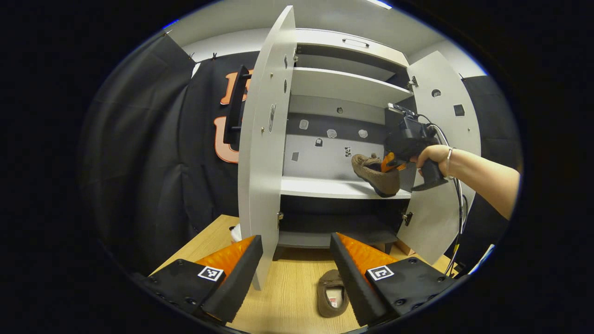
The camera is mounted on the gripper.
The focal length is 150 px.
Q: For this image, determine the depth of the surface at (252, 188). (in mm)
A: Around 169 millimetres.
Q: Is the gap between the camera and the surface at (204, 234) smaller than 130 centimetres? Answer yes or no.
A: Yes.
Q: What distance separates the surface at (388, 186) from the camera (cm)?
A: Around 38.3 centimetres.
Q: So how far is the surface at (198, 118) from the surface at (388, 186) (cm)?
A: Around 116.7 centimetres.
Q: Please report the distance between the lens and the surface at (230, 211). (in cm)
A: Around 93.3 centimetres.
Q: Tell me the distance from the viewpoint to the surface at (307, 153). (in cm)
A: Around 76.1 centimetres.
